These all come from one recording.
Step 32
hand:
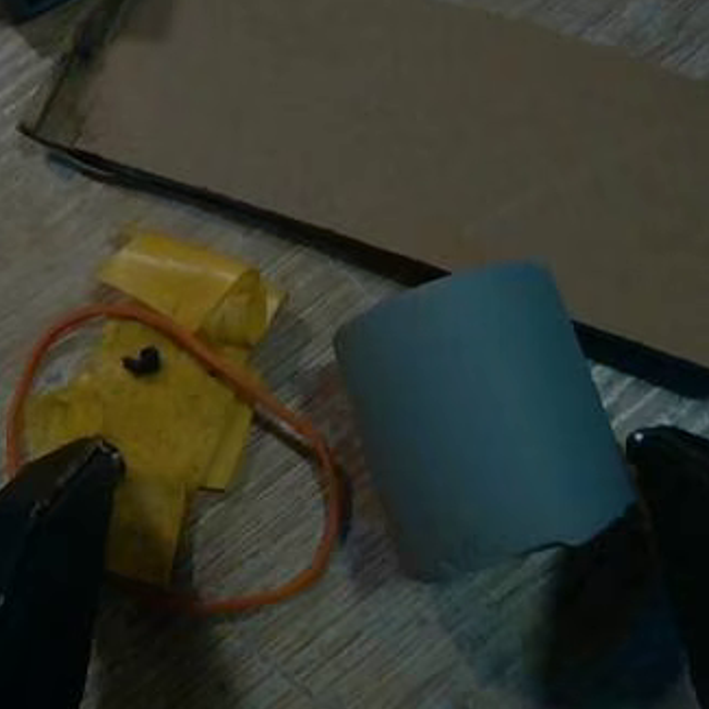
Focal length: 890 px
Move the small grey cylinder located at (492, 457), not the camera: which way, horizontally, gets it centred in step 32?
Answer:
left
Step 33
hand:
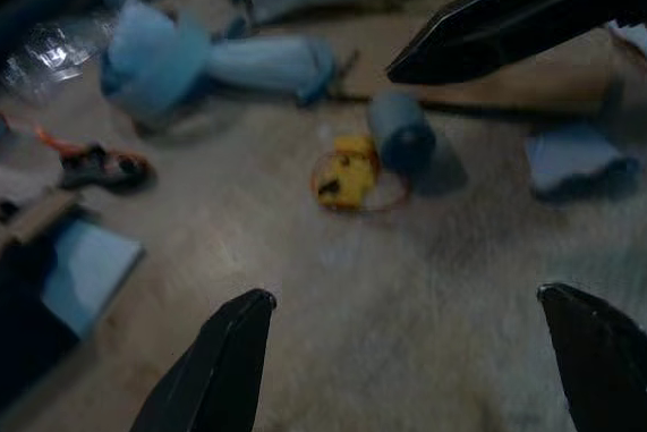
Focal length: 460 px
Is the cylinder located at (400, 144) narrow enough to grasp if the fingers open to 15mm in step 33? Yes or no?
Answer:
no
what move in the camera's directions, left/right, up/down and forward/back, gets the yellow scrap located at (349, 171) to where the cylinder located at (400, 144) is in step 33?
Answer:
25mm to the right / 11mm up / 19mm back
